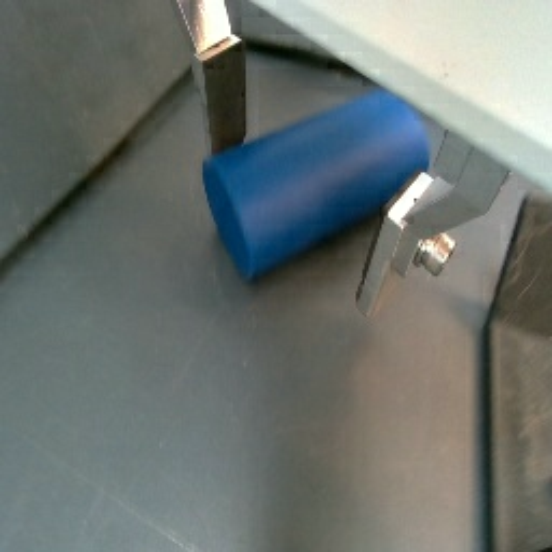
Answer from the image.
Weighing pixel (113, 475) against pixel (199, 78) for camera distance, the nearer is pixel (113, 475).
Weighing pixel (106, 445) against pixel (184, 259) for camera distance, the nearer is pixel (106, 445).
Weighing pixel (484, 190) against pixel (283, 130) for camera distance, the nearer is pixel (484, 190).
